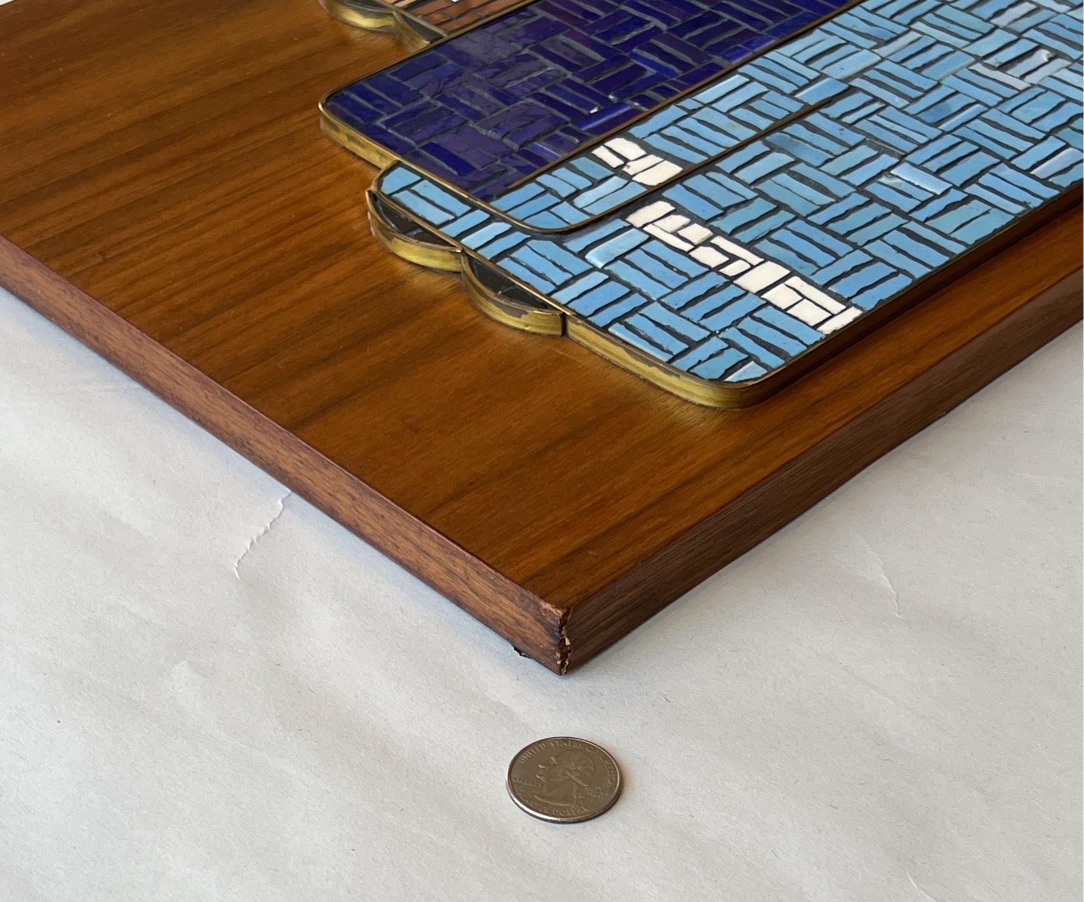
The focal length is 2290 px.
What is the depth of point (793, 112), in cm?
62.9
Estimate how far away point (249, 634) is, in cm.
53.3
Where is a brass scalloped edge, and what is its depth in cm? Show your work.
Pixel: (547, 319)
Opposite edges: (369, 221), (749, 403)
Size in pixels = √((749 − 369)² + (403 − 221)²) = 421 px
Actual size ≈ 10.5 cm
Depth = focal length × actual size / size in pixels = 2290 × 10.5 / 421 = 57.1 cm
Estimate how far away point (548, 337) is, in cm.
57.6
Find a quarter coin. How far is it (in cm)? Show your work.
Pixel: (564, 780)
Opposite edges: (508, 777), (620, 782)
Size in pixels = √((620 − 508)² + (782 − 777)²) = 112 px
Actual size ≈ 2.5 cm
Depth = focal length × actual size / size in pixels = 2290 × 2.5 / 112 = 51.1 cm
